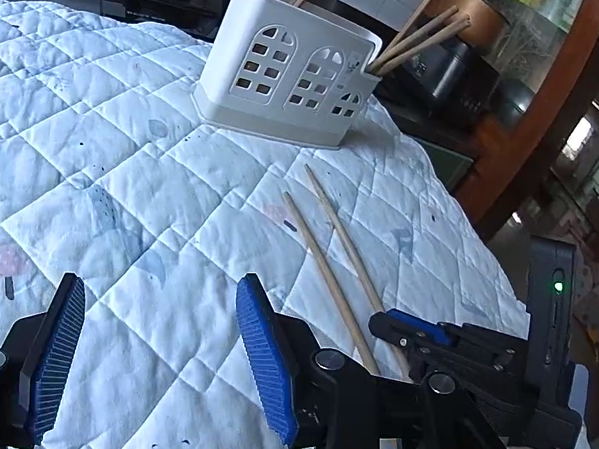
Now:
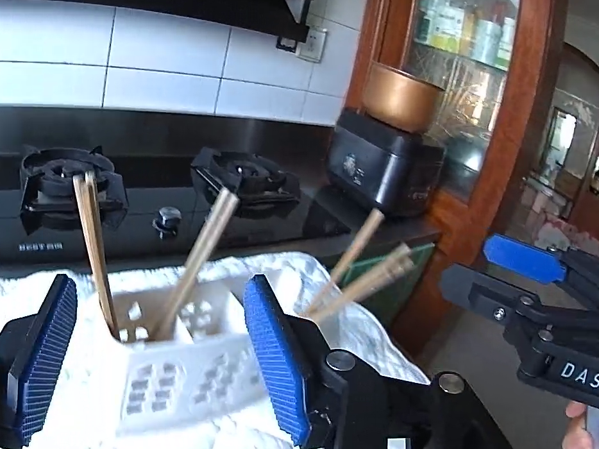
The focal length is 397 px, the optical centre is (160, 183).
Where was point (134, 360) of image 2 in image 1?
[266, 15]
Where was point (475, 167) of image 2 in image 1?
[523, 107]
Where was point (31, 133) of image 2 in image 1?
out of view
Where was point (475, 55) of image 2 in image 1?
[543, 12]
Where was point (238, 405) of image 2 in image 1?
[316, 139]
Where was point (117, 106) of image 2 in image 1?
out of view
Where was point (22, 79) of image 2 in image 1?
out of view
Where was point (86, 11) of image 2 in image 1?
out of view
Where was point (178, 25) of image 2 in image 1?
out of view
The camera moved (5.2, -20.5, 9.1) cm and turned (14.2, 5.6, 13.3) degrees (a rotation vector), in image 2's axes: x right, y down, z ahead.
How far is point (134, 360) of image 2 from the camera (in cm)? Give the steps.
In image 1: (266, 15)
Lens distortion: too large to triangulate
Depth by eye ≈ 26.3 cm
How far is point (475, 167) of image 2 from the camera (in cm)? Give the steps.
In image 1: (523, 107)
Lens distortion: too large to triangulate
Depth by eye ≈ 89.0 cm
